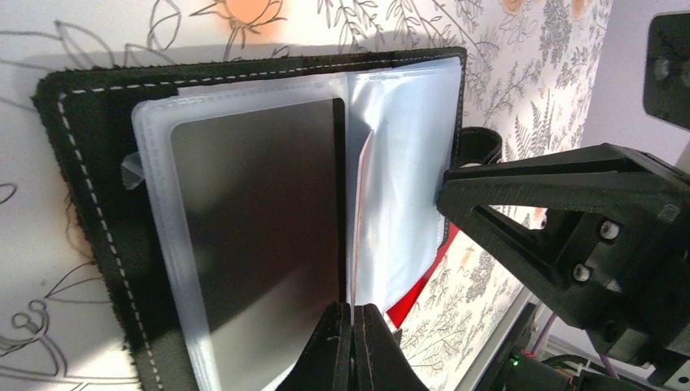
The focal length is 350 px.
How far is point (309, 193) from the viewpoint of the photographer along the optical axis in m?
0.110

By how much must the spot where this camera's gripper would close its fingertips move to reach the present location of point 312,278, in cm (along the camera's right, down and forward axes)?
(-1.3, -0.6, 2.6)

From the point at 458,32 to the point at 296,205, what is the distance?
0.386 feet

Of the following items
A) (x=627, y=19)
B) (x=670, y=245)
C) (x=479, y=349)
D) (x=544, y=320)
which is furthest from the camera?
(x=544, y=320)

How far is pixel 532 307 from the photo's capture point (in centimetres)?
43.9

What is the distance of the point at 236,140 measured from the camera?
0.087m

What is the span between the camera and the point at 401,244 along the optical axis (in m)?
0.150

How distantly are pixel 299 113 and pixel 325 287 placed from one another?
0.064 m

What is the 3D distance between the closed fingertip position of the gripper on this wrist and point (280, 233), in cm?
3.3

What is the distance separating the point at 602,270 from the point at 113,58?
0.544 feet

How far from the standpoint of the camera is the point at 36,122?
0.206 feet

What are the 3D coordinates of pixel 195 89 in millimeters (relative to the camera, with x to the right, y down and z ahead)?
(-34, -24, 79)

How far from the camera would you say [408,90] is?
0.415ft

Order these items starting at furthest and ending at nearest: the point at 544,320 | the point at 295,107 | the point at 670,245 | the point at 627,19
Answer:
the point at 544,320 > the point at 627,19 > the point at 670,245 > the point at 295,107

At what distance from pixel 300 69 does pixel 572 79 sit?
34.6 centimetres

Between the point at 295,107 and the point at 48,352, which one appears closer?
the point at 48,352

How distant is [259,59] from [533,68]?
22.9 centimetres

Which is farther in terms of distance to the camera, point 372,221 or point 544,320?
point 544,320

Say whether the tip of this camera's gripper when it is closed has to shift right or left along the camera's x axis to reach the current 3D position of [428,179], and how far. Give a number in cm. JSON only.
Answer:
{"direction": "right", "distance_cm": 3.4}

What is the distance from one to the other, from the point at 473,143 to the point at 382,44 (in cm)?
7.8

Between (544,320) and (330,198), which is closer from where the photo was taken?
(330,198)

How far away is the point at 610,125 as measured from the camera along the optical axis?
0.480 metres

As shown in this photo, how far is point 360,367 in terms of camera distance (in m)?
0.063

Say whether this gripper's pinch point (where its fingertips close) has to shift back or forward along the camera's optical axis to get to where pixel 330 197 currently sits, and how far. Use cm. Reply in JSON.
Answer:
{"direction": "forward", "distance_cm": 2.3}

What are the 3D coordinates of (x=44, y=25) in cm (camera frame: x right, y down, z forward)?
(-5.2, -2.9, 6.0)

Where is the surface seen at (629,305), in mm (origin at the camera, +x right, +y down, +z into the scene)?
(108, 43, 133)

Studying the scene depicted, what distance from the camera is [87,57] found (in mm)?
66
